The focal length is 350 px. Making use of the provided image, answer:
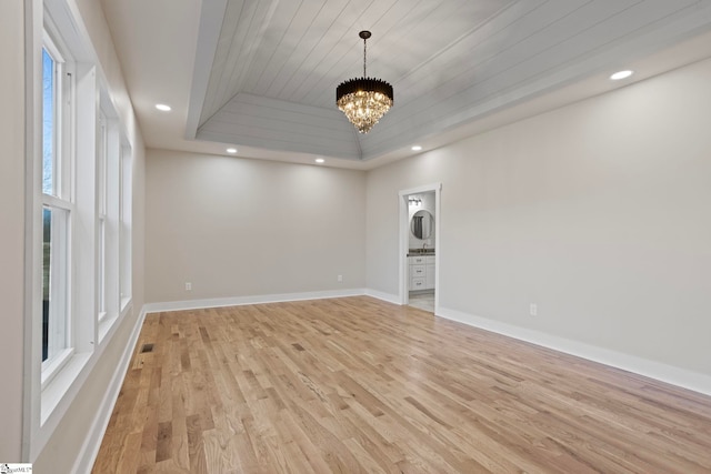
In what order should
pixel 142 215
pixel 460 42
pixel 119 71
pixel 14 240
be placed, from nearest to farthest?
pixel 14 240 → pixel 119 71 → pixel 460 42 → pixel 142 215

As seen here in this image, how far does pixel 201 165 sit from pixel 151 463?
487cm

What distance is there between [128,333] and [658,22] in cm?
517

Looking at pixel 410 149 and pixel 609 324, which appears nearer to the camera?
pixel 609 324

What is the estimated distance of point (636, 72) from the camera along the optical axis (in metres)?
2.96

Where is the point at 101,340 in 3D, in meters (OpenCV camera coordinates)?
(-1.54, 0.62, 2.10)

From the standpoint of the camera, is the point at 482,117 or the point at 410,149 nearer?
the point at 482,117

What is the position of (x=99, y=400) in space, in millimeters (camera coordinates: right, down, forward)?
(-1542, 983, 2094)

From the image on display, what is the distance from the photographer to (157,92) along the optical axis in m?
3.46

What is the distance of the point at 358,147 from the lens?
249 inches

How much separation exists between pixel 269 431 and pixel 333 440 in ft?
1.36

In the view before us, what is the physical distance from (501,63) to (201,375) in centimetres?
411

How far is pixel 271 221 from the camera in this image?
20.9 feet

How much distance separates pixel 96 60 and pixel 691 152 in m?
4.28

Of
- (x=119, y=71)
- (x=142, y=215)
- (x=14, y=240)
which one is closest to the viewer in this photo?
(x=14, y=240)

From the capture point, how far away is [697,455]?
1933 mm

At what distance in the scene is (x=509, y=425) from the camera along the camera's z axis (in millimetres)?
2213

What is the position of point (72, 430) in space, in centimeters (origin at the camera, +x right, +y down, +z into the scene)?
(-128, 87, 157)

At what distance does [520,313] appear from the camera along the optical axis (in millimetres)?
4137

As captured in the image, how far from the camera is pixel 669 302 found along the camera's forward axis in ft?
9.65

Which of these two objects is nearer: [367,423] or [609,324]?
[367,423]

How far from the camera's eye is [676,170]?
9.53ft

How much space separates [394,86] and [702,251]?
3.60 metres
